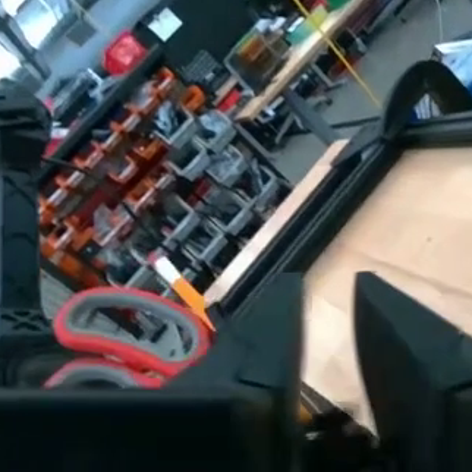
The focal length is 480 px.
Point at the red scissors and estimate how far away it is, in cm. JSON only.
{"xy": [135, 362], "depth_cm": 19.1}
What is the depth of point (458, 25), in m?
2.93
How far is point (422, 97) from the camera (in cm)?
43.9
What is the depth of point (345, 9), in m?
2.05
